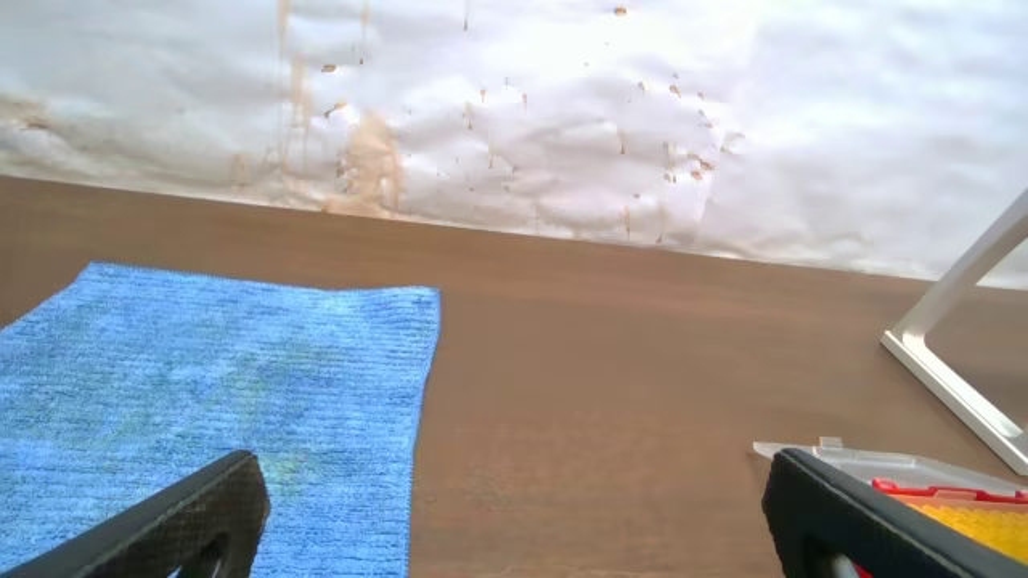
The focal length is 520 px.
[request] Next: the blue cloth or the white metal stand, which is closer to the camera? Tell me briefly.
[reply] The blue cloth is in front.
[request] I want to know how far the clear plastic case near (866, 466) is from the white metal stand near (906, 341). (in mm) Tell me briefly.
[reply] It's about 201 millimeters.
